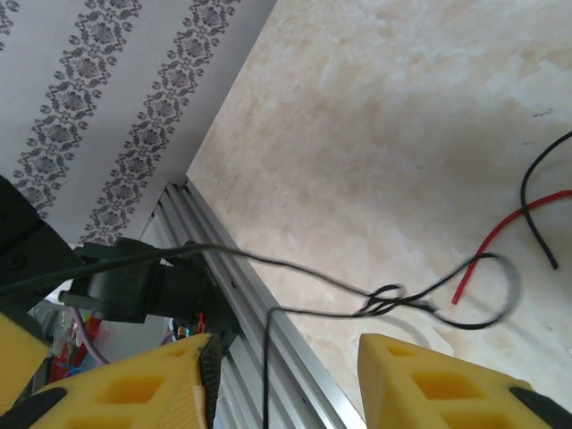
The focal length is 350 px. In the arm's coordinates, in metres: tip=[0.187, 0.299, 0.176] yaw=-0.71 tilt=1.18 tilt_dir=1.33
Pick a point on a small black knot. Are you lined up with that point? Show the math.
Small black knot: at (386, 301)
Spot straight below the gripper: (510, 381)
Error right in the picture ≈ -0.068 m
Error up in the picture ≈ 0.059 m
Picture right, in the arm's axes = (cos(yaw), sin(yaw)) = (cos(-0.71), sin(-0.71)) = (0.758, -0.652)
Picture up, in the arm's axes = (-sin(yaw), cos(yaw)) = (0.652, 0.758)
Move = error right × picture right + error up × picture up = -0.068 × (0.758, -0.652) + 0.059 × (0.652, 0.758) = (-0.013, 0.089) m
Target = tip + move = (0.187, 0.299) + (-0.013, 0.089) = (0.174, 0.388) m
Length of the move = √((-0.013)² + 0.089²) = 0.090 m
Lined up (within 0.02 m)? 0.090 ≥ 0.02, so no
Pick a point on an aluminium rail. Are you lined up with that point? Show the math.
Aluminium rail: at (269, 332)
Spot straight below the gripper: (510, 381)
Error right in the picture ≈ -0.204 m
Error up in the picture ≈ 0.058 m
Picture right, in the arm's axes = (cos(yaw), sin(yaw)) = (cos(-0.71), sin(-0.71)) = (0.758, -0.652)
Picture up, in the arm's axes = (-sin(yaw), cos(yaw)) = (0.652, 0.758)
Move = error right × picture right + error up × picture up = -0.204 × (0.758, -0.652) + 0.058 × (0.652, 0.758) = (-0.117, 0.177) m
Target = tip + move = (0.187, 0.299) + (-0.117, 0.177) = (0.070, 0.476) m
Length of the move = √((-0.117)² + 0.177²) = 0.212 m
Lined up (within 0.02 m)? 0.212 ≥ 0.02, so no
